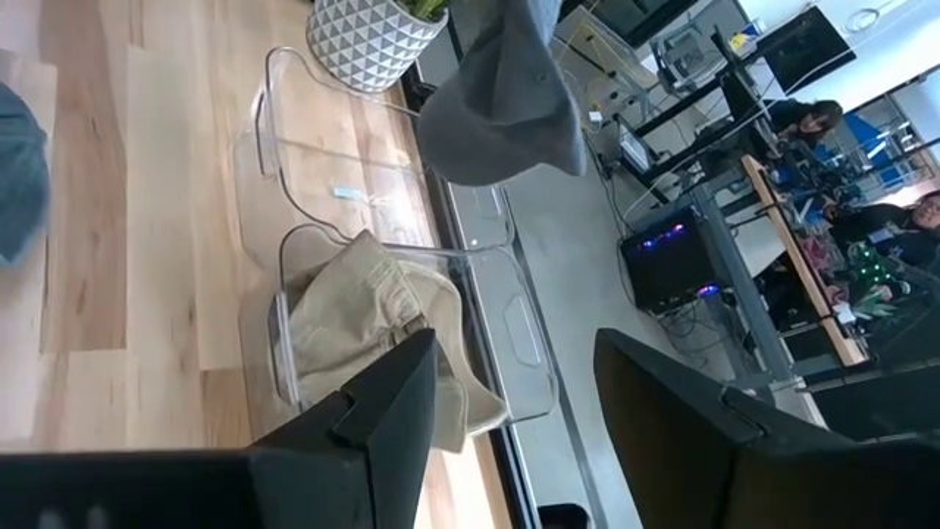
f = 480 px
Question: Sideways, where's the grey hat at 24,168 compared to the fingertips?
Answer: 30.3 cm left.

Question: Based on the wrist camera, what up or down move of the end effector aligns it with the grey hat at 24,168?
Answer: 0.9 cm up.

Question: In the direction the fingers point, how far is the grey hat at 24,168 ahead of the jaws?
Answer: 20.9 cm.

